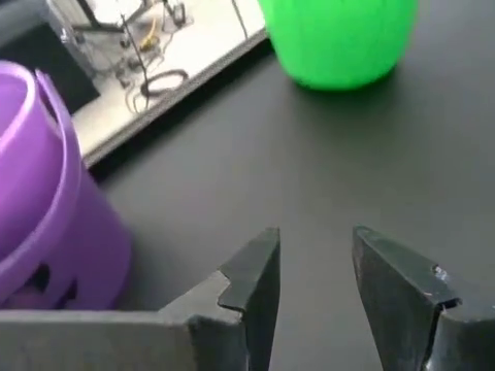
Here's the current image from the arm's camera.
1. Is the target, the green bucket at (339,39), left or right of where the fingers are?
To bring the tool in line with the green bucket at (339,39), nudge it right.
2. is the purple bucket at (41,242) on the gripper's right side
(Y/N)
N
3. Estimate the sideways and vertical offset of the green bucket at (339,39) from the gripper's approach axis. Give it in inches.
The sideways and vertical offset from the gripper's axis to the green bucket at (339,39) is 1.2 in right and 3.0 in up.
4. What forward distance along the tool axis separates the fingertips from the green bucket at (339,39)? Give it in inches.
The fingertips would draw even with the green bucket at (339,39) after a forward move of 6.8 in.
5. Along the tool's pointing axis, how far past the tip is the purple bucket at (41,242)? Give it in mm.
Looking down the gripper's axis, the fingertips are behind the purple bucket at (41,242) by 29 mm.
